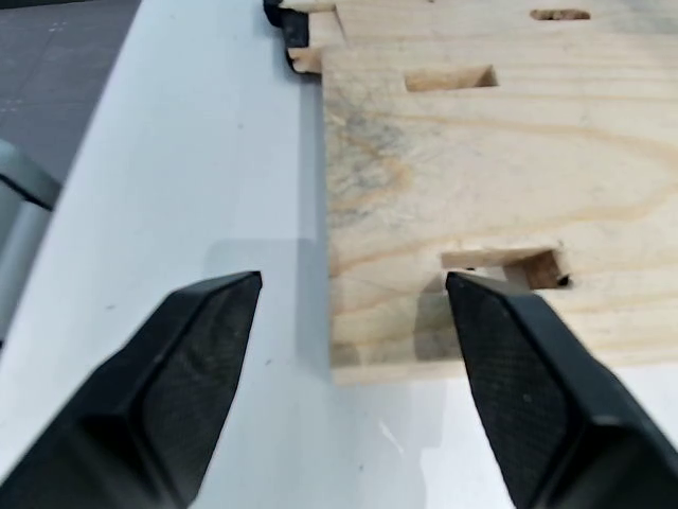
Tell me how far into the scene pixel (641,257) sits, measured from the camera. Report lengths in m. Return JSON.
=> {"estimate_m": 0.099}
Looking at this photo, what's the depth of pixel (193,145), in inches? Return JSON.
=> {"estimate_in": 5.8}
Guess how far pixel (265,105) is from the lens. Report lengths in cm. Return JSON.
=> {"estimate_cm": 15.6}
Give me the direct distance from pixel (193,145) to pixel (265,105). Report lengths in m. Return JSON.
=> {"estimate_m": 0.040}
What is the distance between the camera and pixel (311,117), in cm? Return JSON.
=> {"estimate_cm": 15.3}
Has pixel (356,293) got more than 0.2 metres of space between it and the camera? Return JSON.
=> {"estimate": false}
